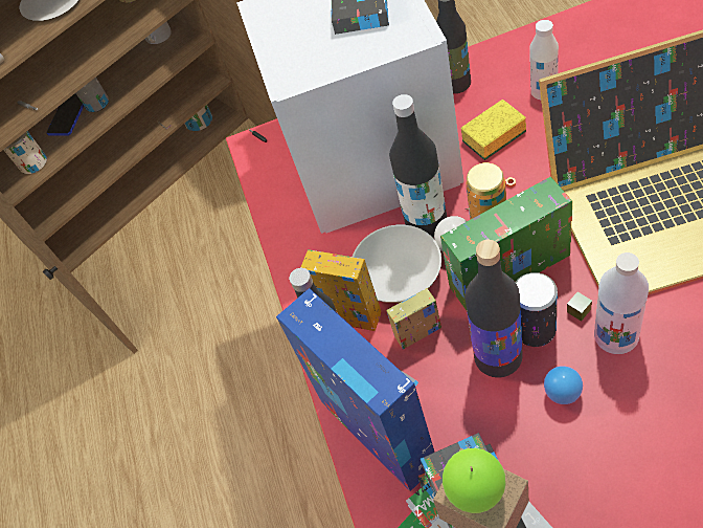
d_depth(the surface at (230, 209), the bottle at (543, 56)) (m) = 0.89
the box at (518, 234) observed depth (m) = 1.26
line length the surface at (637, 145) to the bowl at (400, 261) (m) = 0.45
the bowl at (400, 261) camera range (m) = 1.44
